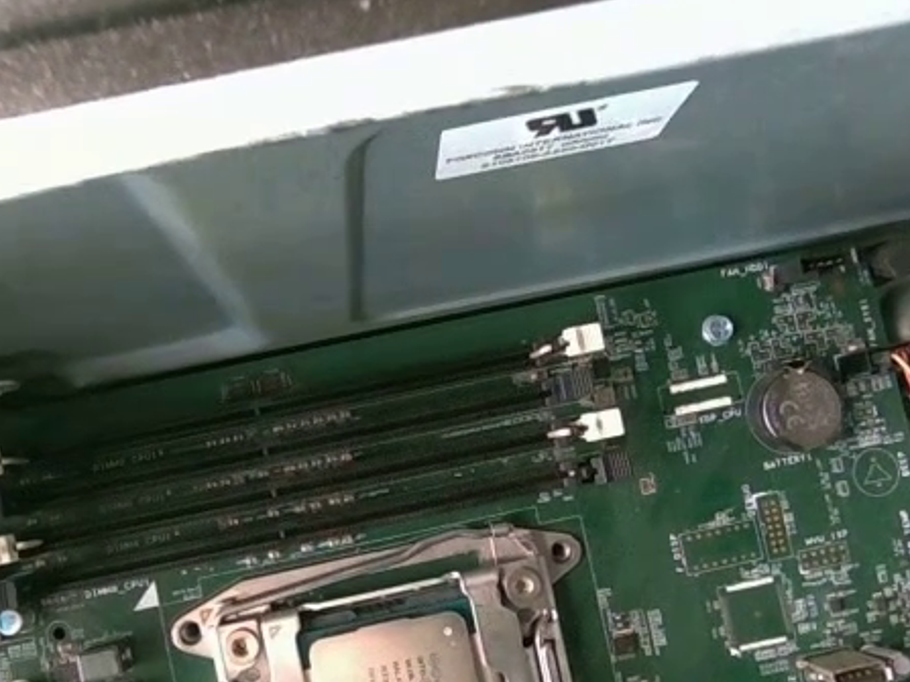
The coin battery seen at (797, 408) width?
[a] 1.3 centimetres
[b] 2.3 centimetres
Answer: b
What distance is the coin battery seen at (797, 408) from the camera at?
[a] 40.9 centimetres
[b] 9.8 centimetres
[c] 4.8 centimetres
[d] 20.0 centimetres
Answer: d
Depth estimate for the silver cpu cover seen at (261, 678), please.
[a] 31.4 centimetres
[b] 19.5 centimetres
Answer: b
